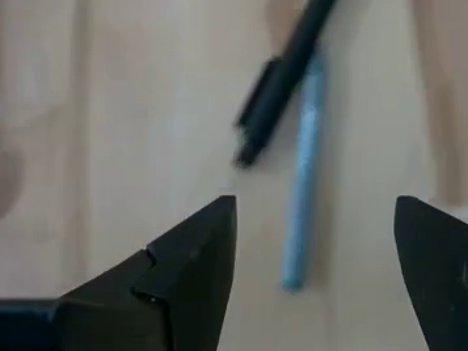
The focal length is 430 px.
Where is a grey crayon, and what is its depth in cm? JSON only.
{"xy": [302, 172], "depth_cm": 15.2}
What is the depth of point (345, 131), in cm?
16.0
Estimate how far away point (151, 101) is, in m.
0.160
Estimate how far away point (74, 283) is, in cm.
14.4
